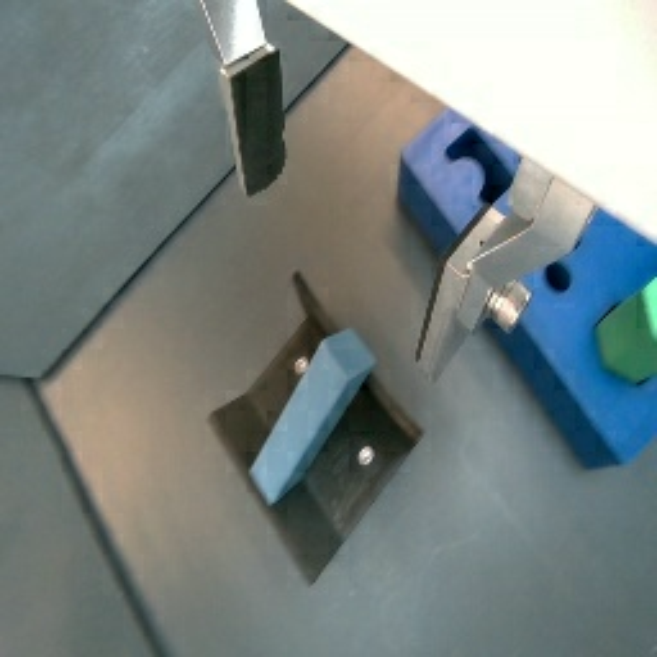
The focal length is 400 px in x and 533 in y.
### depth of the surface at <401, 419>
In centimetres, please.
26.2

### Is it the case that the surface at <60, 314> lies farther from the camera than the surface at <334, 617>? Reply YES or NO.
YES

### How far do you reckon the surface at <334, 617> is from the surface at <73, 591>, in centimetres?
19.7

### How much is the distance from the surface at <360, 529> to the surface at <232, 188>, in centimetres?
26.5

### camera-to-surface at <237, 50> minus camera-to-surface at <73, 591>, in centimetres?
-15.9

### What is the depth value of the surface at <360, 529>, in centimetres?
31.0

